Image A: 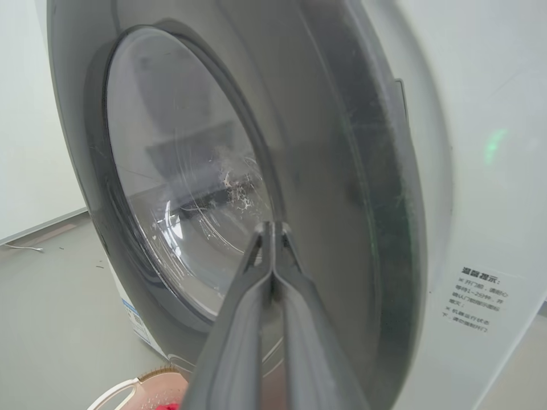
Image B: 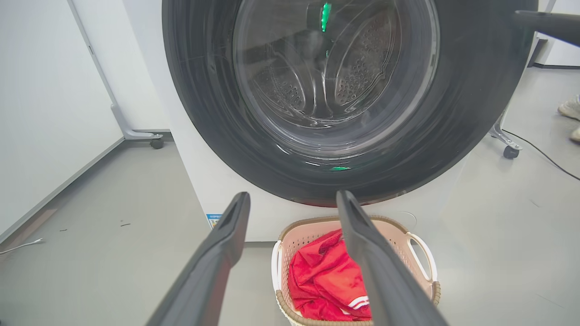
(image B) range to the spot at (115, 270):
551mm
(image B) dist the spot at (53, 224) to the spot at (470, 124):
1123mm
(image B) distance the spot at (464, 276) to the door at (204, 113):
657mm
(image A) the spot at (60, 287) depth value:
718mm
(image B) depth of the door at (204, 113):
358mm
